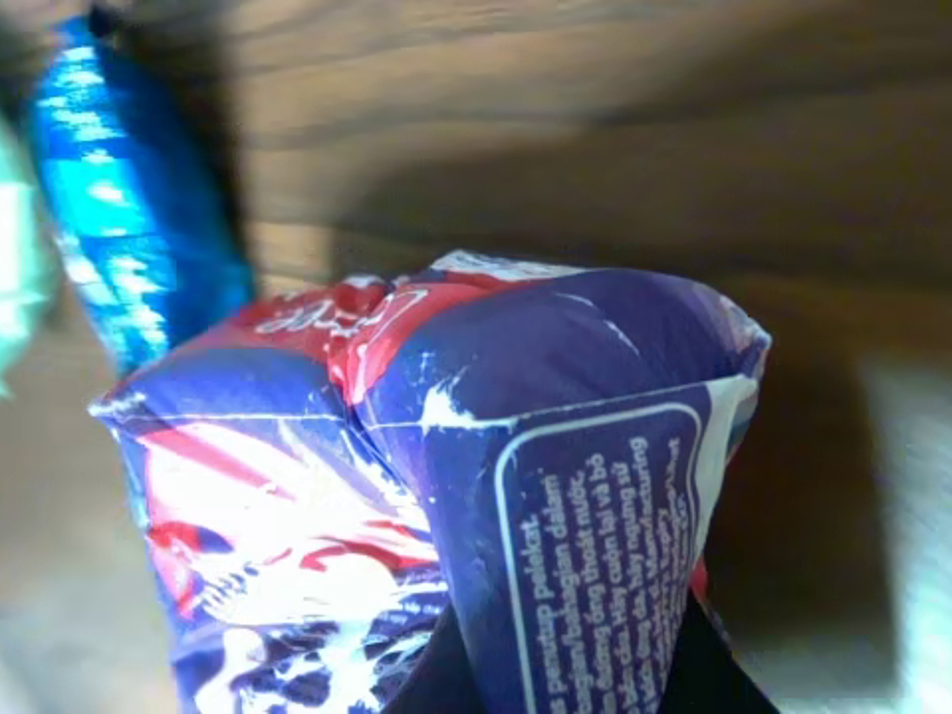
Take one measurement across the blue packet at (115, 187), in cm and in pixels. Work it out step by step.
Actual size ≈ 3.5 cm
Edge pixels: (56, 218), (196, 146)
Apparent size = √((196 − 56)² + (218 − 146)²) = 157 px
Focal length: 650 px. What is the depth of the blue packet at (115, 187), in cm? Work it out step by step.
Depth = focal length × actual size ÷ apparent size = 650 × 3.5 ÷ 157 = 14.5 cm
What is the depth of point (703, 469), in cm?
6.6
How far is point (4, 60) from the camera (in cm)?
20.6
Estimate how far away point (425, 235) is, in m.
0.139
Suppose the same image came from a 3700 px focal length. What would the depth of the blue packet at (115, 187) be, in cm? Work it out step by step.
Depth = focal length × actual size ÷ apparent size = 3700 × 3.5 ÷ 157 = 82.5 cm
